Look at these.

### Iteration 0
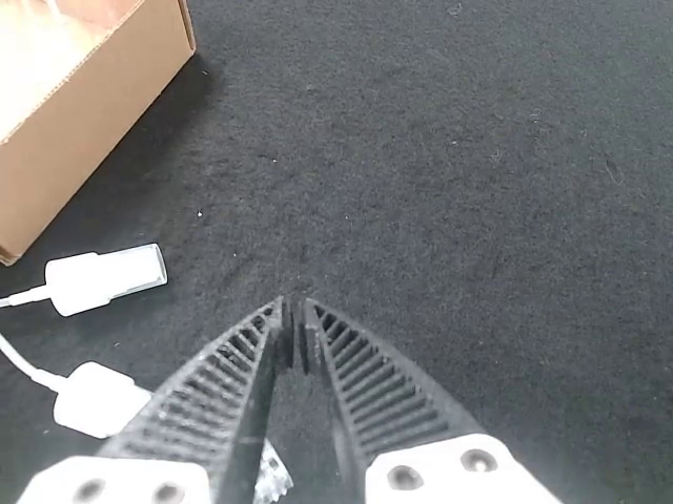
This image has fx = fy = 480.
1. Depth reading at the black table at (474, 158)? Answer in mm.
279 millimeters
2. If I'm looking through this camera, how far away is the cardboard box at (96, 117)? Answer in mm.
268 millimeters
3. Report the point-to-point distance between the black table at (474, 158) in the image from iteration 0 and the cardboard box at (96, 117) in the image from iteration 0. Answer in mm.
217 millimeters

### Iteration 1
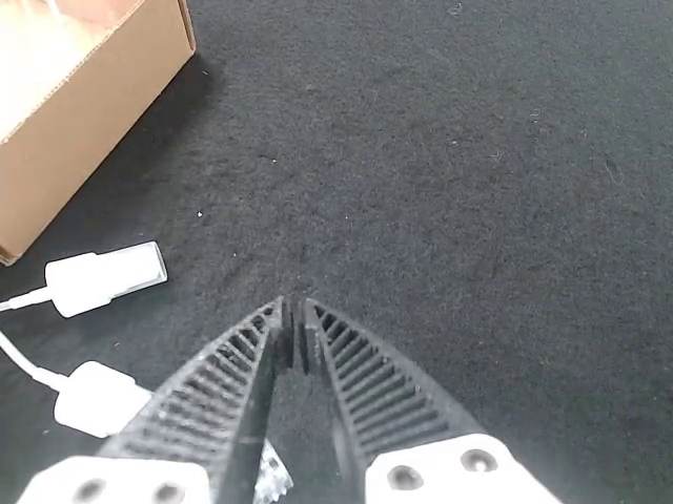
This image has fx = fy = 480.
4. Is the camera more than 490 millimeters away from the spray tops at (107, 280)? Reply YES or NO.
NO
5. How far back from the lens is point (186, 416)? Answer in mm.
93 millimeters
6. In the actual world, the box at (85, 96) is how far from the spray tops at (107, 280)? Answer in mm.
104 millimeters

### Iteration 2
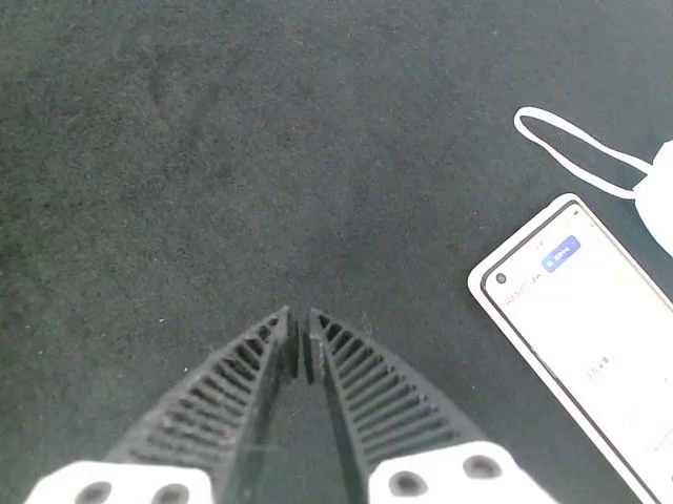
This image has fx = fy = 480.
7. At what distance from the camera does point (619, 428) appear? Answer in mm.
216 millimeters
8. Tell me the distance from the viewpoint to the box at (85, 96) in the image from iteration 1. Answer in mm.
258 millimeters
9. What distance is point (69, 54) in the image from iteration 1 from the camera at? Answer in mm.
317 millimeters
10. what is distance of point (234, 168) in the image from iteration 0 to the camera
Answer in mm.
273 millimeters
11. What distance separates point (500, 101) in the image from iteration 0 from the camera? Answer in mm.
301 millimeters
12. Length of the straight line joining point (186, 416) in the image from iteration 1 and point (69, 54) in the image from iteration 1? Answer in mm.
313 millimeters
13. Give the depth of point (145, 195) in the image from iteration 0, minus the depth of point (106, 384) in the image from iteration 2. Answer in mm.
77 millimeters
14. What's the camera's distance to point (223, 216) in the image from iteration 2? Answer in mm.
205 millimeters
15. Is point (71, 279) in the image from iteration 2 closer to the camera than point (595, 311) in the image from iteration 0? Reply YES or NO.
YES
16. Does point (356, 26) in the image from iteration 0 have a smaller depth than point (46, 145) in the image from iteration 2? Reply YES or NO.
NO
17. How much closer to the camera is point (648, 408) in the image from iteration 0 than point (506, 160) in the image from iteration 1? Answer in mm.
58 millimeters
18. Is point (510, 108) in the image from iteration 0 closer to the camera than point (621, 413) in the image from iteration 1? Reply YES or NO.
NO
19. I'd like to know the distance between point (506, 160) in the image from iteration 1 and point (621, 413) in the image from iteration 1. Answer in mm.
145 millimeters
